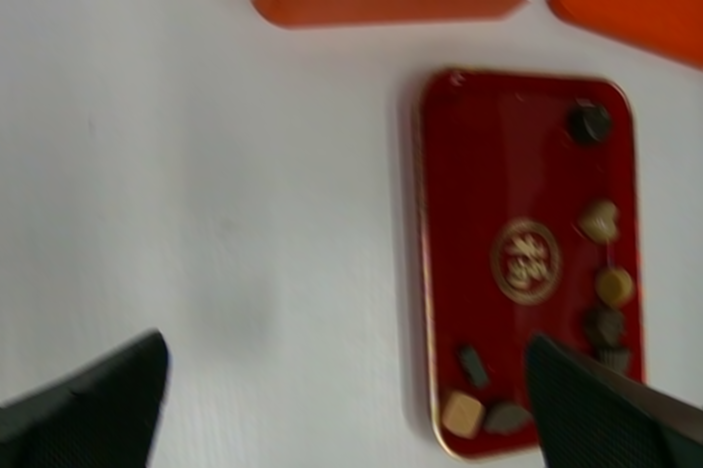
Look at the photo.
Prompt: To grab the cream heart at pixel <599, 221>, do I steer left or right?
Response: right

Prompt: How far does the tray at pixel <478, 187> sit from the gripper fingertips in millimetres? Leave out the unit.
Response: 251

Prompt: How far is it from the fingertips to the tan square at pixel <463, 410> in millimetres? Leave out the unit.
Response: 229

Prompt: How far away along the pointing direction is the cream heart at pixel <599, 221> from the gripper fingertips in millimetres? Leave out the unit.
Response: 200

